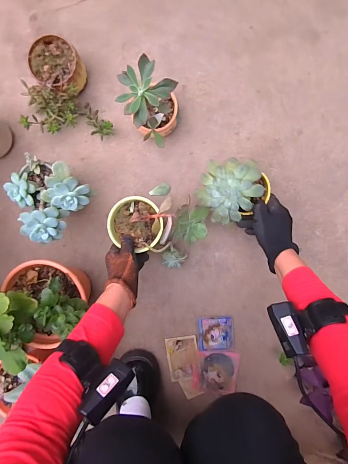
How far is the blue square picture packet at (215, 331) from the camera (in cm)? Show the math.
Endpoints: (198, 334), (233, 334)
True size ~ 8.3 cm
Apparent size = 233 - 198 = 35 px
Focal length ~ 280 px
Depth = focal length * true size / apparent size = 280 * 8.3 / 35 = 66.4 cm
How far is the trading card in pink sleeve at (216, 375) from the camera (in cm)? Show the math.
Endpoints: (218, 351), (218, 394)
True size ~ 10.0 cm
Apparent size = 394 - 351 = 43 px
Depth = focal length * true size / apparent size = 280 * 10.0 / 43 = 65.1 cm
